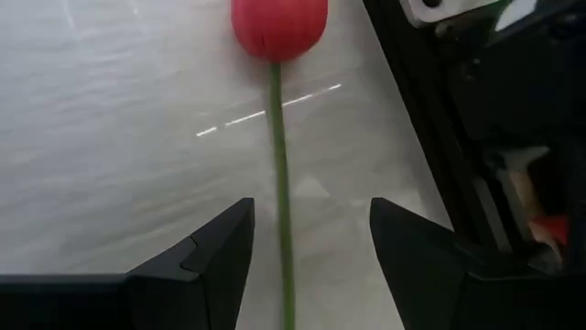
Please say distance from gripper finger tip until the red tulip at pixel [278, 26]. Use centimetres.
Approximately 6.6 centimeters.
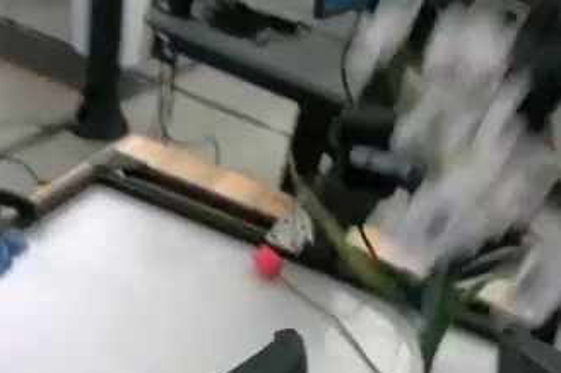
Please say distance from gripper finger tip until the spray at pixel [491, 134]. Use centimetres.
Approximately 23.7 centimeters.
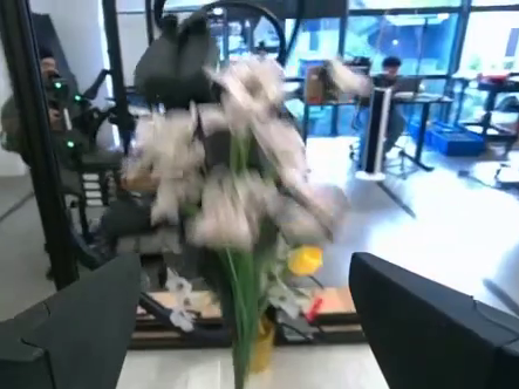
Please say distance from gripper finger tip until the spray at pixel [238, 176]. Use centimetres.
Approximately 13.9 centimeters.
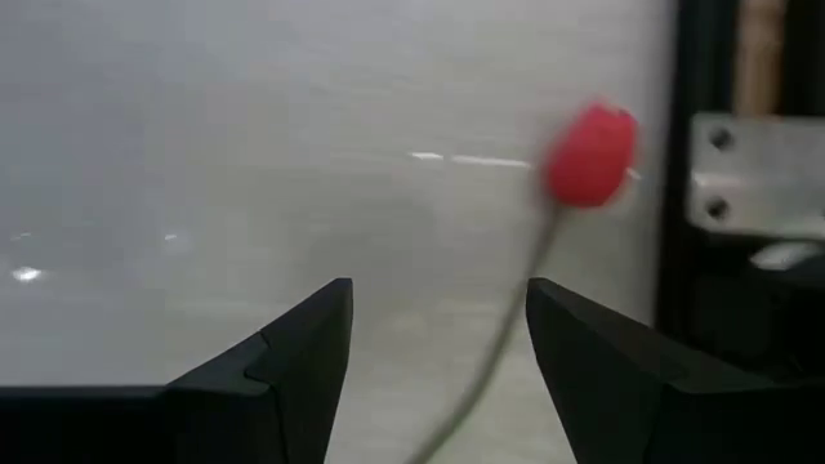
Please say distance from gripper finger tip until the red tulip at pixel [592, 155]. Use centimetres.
Approximately 11.4 centimeters.
